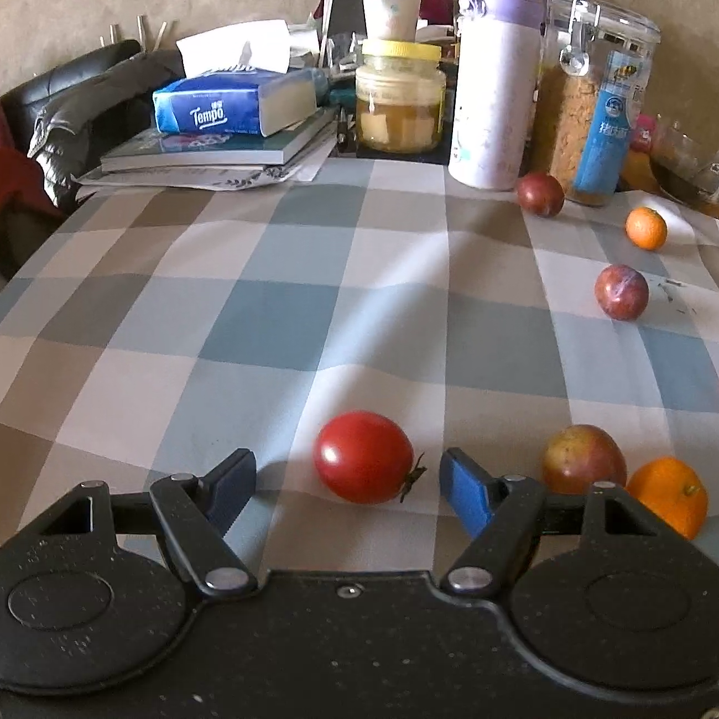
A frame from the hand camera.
- the red tomato_width: 37 mm
- checked tablecloth (x, y): column 291, row 309
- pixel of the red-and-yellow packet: not found
- reddish apple (x, y): column 582, row 456
- orange (x, y): column 670, row 495
